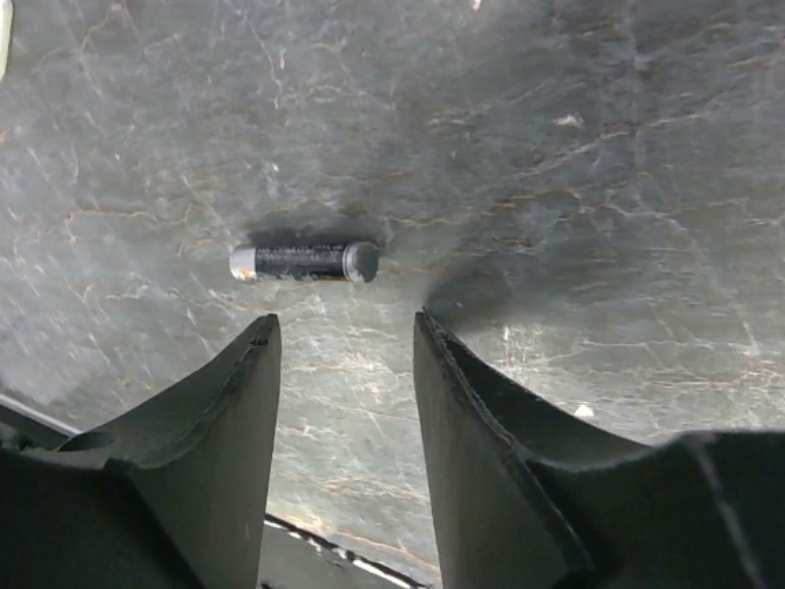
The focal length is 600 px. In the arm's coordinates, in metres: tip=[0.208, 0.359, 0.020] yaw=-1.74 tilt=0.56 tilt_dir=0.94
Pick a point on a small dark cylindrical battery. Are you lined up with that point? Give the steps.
Small dark cylindrical battery: pixel (344, 262)
Spot straight below the gripper: (367, 302)
Offset right in the picture: about 0.000 m
Offset up in the picture: about 0.020 m
Picture right, in the arm's axes = (cos(yaw), sin(yaw)) = (cos(-1.74), sin(-1.74)) = (-0.168, -0.986)
Picture up, in the arm's axes = (-sin(yaw), cos(yaw)) = (0.986, -0.168)
Move = offset right * picture right + offset up * picture up = 0.000 * (-0.168, -0.986) + 0.020 * (0.986, -0.168) = (0.020, -0.003) m
Target = tip + move = (0.208, 0.359) + (0.020, -0.003) = (0.228, 0.356) m
Distance to move = sqrt(0.020^2 + (-0.003)^2) = 0.02022 m
Lined up (within 0.02 m)? 0.02022 >= 0.02, so no
